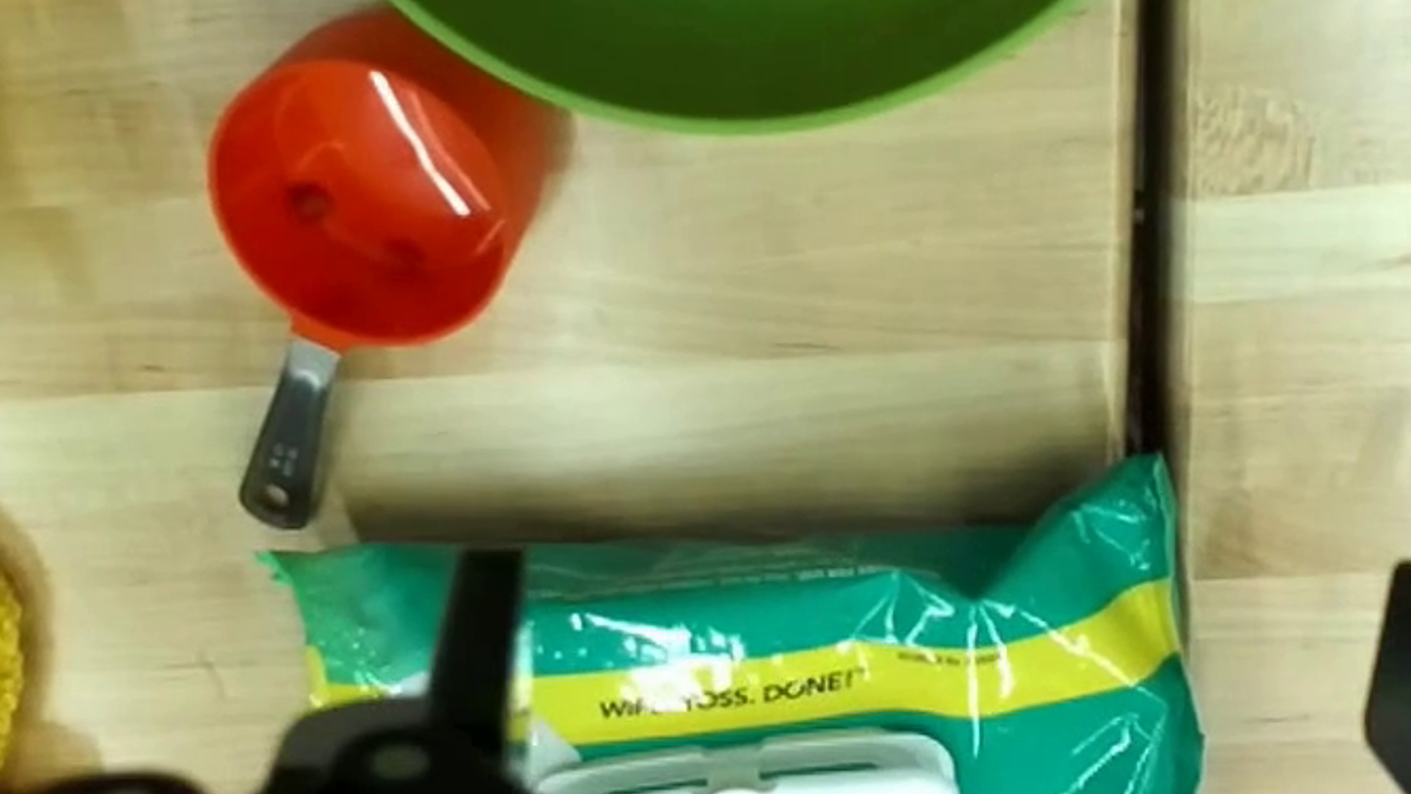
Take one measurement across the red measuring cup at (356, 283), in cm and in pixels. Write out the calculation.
Physical size ≈ 6.3 cm
Edges: (210, 194), (442, 336)
Apparent size = sqrt((442 - 210)^2 + (336 - 194)^2) = 272 px
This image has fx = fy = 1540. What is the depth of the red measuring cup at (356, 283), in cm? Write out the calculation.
Distance = focal length * physical size / apparent size = 1540 * 6.3 / 272 = 35.7 cm
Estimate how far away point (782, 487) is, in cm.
41.6
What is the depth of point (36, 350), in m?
0.417
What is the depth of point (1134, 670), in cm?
38.8
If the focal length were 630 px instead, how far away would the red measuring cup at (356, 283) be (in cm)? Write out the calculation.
Distance = focal length * physical size / apparent size = 630 * 6.3 / 272 = 14.6 cm
